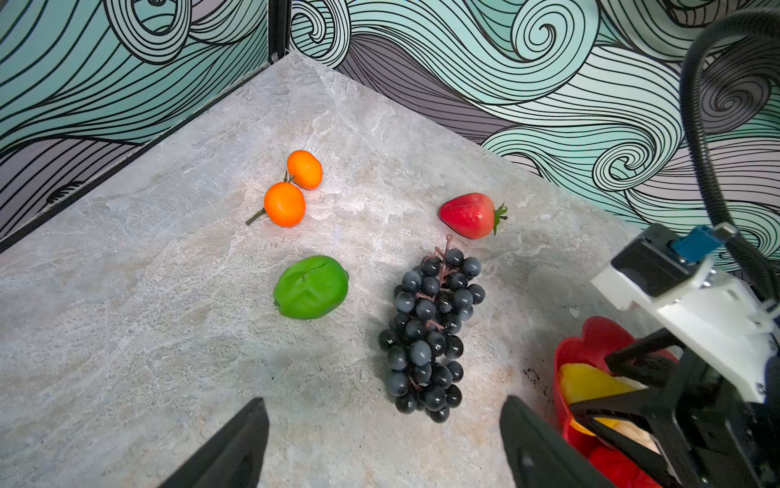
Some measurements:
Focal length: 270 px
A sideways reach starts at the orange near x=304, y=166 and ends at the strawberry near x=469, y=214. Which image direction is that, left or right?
Right.

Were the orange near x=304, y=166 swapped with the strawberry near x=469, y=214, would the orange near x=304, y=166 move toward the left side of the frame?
No.

